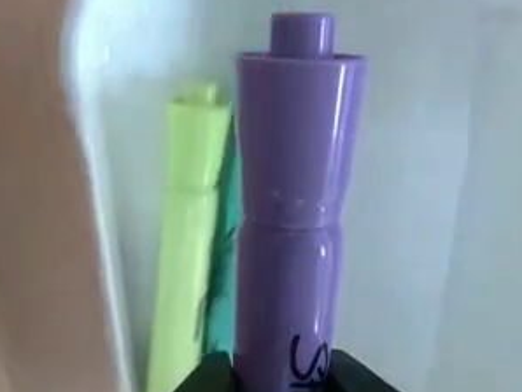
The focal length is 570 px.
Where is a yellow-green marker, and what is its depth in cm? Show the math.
Location: (189, 224)
Endpoints: (157, 248), (210, 252)
Size in the image = sqrt((210 - 157)^2 + (252 - 248)^2) = 53 px
True size ≈ 1.5 cm
Depth = focal length * true size / size in the image = 570 * 1.5 / 53 = 16.1 cm
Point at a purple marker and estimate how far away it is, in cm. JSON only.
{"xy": [295, 224], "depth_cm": 8.1}
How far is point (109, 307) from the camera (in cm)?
19.7
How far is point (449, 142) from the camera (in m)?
0.191
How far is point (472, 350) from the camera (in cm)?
20.5
